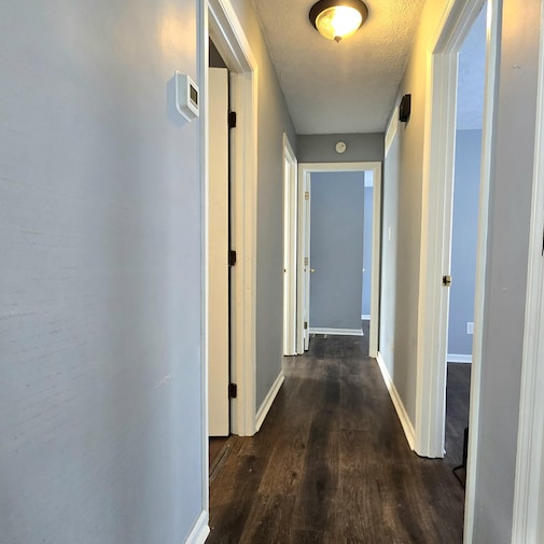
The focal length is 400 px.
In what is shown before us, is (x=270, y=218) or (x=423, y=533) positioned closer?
(x=423, y=533)

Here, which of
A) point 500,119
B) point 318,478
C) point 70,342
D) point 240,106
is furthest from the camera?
point 240,106

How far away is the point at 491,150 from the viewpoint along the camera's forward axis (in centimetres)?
119

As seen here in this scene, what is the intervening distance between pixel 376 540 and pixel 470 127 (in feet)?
13.1

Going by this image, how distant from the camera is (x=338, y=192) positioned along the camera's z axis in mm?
5791

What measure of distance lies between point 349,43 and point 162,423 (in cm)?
250

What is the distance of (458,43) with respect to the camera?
1888 mm

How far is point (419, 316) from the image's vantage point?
2.12 metres

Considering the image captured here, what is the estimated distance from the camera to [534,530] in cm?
85

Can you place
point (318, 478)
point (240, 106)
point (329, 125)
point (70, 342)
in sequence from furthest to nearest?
point (329, 125)
point (240, 106)
point (318, 478)
point (70, 342)

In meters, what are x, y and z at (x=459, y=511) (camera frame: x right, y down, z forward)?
(0.79, 1.01, 1.62)

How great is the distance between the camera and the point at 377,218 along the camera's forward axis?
4.31 metres

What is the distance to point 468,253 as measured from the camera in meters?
4.20

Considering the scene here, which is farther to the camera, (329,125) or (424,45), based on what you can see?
(329,125)

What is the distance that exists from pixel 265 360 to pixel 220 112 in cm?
156

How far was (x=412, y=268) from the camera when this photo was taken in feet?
7.99

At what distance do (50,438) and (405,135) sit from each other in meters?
2.79

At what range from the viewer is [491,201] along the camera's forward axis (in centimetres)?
117

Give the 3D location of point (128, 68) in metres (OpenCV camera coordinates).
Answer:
(-0.33, -0.47, 0.97)

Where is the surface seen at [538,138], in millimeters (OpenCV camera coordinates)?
(586, -292, 888)

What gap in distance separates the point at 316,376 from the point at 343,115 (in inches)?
96.6

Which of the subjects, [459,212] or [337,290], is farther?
[337,290]

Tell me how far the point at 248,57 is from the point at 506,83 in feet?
4.73
